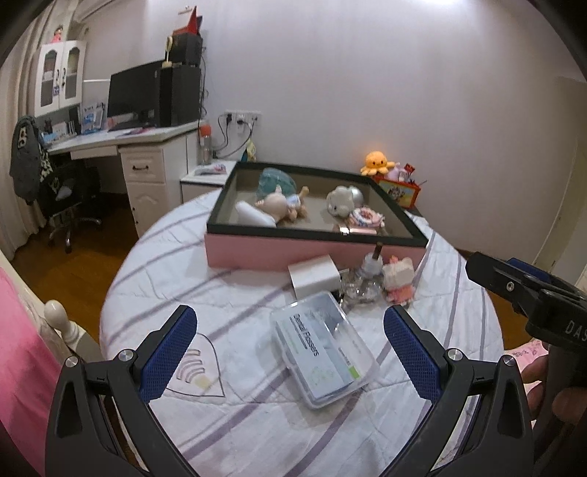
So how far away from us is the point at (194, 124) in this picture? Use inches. ~44.7 inches
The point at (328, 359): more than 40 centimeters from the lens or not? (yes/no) No
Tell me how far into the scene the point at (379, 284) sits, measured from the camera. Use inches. ~9.2 inches
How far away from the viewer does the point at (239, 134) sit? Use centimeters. ~132.3 centimeters
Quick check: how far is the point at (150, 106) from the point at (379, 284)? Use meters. ~1.597 meters
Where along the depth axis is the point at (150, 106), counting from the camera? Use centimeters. ~107.1 centimeters
